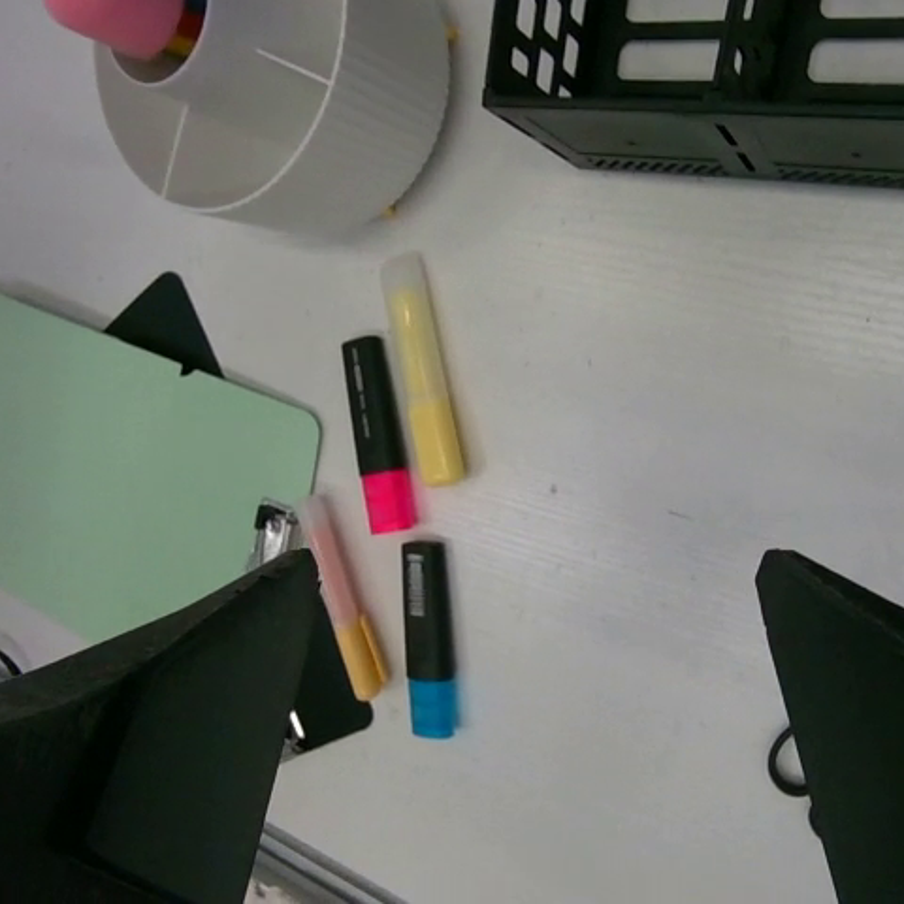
(1) Determine the axial distance between the fingertips and the blue cap @ (432, 697).
Solution: roughly 85 mm
(2) My fingers vs the blue cap @ (432, 697): how far apart, left to right?
Solution: left: 56 mm
